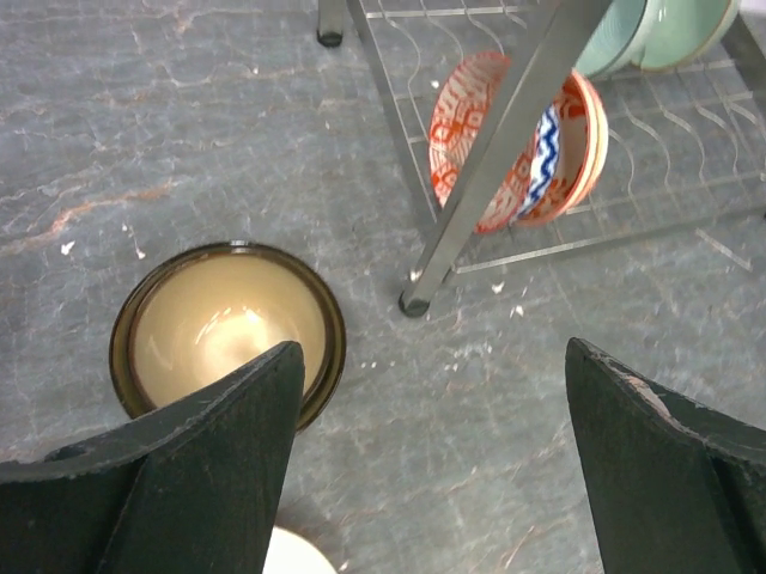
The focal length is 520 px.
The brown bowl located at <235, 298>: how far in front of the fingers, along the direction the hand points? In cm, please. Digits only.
12.0
